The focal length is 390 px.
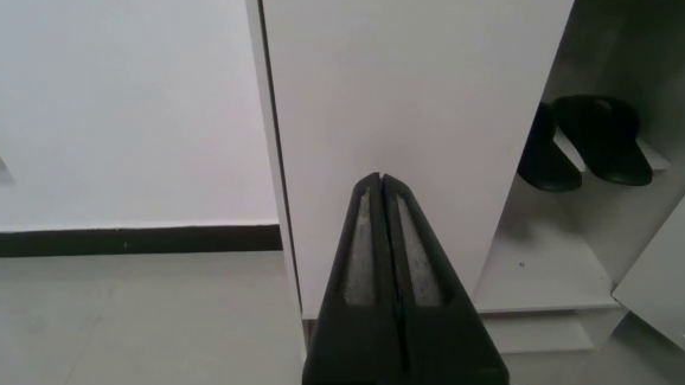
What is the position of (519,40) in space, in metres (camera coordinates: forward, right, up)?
(0.303, 0.138, 0.118)

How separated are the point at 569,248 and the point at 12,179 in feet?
3.143

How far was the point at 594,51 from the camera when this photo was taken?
56.9 cm

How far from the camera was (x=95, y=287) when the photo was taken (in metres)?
0.729

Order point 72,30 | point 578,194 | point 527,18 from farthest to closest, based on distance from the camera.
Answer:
point 578,194, point 72,30, point 527,18

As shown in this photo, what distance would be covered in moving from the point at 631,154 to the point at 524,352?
35.3cm

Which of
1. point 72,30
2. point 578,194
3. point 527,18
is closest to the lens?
point 527,18

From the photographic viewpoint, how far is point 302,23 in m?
0.284

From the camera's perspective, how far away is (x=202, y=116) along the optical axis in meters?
0.620

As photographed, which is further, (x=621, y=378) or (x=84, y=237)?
(x=84, y=237)

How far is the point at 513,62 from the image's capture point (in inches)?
12.35

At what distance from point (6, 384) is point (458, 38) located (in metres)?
0.797

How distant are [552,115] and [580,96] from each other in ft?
0.322

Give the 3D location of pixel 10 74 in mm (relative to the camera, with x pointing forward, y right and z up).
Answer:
(575, -484, 172)

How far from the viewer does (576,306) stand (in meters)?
0.546

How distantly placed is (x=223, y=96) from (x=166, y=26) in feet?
0.383

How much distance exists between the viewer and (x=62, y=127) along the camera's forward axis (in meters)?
0.627

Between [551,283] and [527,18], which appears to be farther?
[551,283]

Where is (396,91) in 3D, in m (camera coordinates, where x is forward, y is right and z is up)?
(0.323, 0.044, 0.083)

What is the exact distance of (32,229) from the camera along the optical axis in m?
0.751

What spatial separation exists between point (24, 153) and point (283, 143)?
1.874 ft

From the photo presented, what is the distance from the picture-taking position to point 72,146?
648 mm

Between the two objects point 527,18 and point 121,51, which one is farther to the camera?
point 121,51
